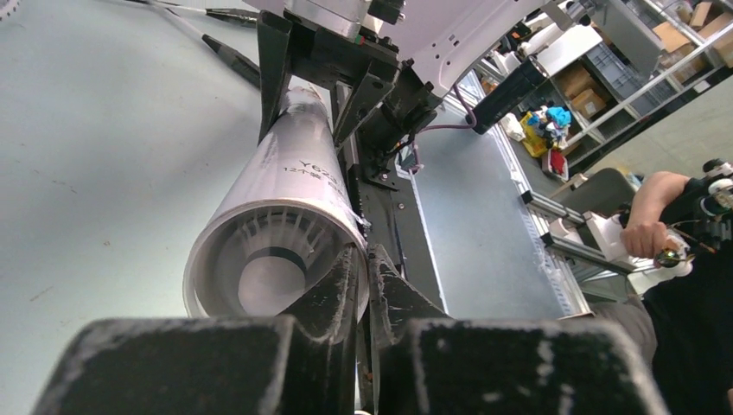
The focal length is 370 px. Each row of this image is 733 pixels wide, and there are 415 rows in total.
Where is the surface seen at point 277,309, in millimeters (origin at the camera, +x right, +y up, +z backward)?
(-38, -41, -153)

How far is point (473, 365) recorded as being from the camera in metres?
0.03

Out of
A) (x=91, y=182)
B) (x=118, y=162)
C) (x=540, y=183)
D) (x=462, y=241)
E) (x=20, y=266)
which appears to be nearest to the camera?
(x=20, y=266)

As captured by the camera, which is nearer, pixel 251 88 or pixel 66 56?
pixel 66 56

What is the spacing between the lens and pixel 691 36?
3.22m

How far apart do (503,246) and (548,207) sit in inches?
11.17

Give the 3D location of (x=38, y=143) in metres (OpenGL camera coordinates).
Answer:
(-0.296, 0.059, -0.330)

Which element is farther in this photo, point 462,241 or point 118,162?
point 462,241

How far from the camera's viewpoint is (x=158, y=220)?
35.5 cm

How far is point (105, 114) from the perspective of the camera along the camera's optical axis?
383 mm

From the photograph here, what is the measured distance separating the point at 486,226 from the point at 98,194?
61.4cm

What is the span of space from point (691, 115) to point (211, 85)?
14.636 feet

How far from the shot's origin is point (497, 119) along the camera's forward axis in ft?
3.08

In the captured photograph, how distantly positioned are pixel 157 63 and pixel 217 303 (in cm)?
43.4

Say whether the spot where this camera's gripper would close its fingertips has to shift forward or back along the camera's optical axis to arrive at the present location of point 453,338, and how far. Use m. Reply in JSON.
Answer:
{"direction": "back", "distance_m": 0.116}

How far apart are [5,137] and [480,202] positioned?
0.70m

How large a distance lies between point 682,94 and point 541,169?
140.5 cm

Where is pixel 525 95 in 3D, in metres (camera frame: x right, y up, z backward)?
(0.374, 0.270, -0.884)

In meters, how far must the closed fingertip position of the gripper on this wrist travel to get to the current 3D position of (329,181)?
0.04

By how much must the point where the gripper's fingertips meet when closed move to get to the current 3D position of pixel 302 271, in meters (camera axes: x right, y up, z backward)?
(-0.025, -0.008, -0.003)

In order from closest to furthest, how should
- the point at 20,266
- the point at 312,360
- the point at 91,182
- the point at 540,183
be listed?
the point at 312,360 < the point at 20,266 < the point at 91,182 < the point at 540,183

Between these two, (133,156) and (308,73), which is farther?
(133,156)

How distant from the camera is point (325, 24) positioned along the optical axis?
24.0 centimetres

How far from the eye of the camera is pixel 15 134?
32.3 cm

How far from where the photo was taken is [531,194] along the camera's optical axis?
0.89 m

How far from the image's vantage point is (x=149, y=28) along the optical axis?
0.49 meters

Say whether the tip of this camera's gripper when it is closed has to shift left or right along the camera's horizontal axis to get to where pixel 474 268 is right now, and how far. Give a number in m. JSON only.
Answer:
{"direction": "right", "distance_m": 0.179}
